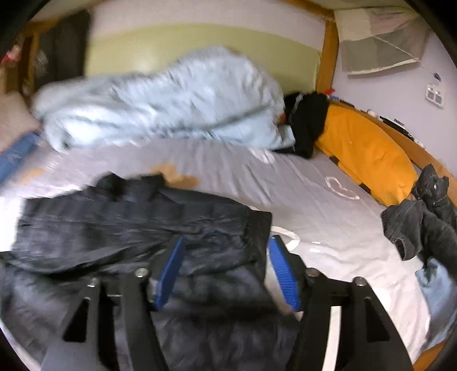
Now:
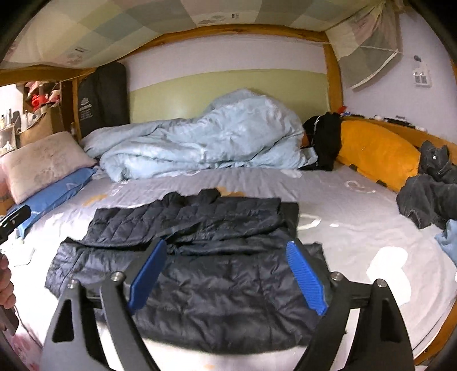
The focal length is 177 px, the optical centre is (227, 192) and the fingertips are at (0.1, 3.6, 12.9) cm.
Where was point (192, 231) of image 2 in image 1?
[116, 260]
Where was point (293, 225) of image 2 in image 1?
[264, 252]
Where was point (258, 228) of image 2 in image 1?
[213, 265]
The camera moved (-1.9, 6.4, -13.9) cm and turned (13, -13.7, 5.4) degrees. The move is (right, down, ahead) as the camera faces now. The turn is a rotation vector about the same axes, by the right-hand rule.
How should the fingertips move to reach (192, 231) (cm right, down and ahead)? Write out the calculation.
In image 1: (116, 260)
Lens distortion: too large to triangulate
Estimated depth ≈ 32.5 cm
Right of the camera ≈ -6.6 cm
Down from the camera ≈ 7.5 cm
From the fingertips = (right, down, depth) − fingertips = (-6.6, 7.5, 32.5) − (0.1, 3.6, 12.9) = (-6.7, 3.9, 19.6) cm
Would closing now pinch that exact spot? no
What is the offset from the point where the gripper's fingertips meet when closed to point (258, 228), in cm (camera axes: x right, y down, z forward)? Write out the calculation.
In image 1: (213, 265)
Lens distortion: small
With the camera's turn undone = (213, 265) rotated by (-13, 13.7, -5.4) degrees = (267, 319)
Shift in y = 319 − 228 = 91 px
Pixels from centre = 319 − 192 = 127 px
Depth = (focal length × move down − pixels from centre × move ahead) ÷ shift = (177 × 6.4 − 127 × (-13.9)) ÷ 91 = (1132.8 − (-1765.3)) ÷ 91 = 2898.1 ÷ 91 = 31.8 cm
Right of the camera ≈ 5.8 cm
Down from the camera ≈ 6.7 cm
From the fingertips = (right, down, depth) − fingertips = (5.8, 6.7, 31.8) − (0.1, 3.6, 12.9) = (5.7, 3.1, 18.9) cm
Would closing now pinch that exact spot? no
